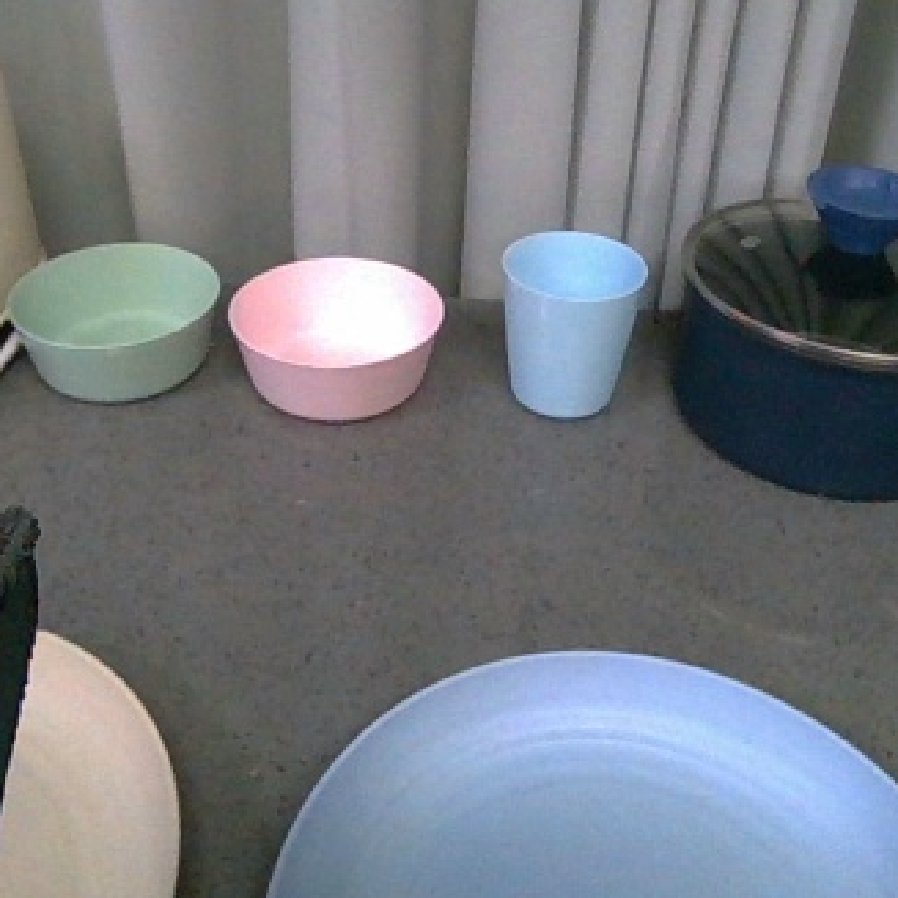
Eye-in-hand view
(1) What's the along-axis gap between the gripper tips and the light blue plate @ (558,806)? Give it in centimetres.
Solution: approx. 16.8 cm
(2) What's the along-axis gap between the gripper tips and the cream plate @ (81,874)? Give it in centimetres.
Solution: approx. 13.6 cm
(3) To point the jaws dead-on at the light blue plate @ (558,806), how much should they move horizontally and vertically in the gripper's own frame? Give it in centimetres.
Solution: right by 5.0 cm, down by 26.8 cm
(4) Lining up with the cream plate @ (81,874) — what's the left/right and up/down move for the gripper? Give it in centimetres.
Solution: left by 10.8 cm, down by 25.9 cm
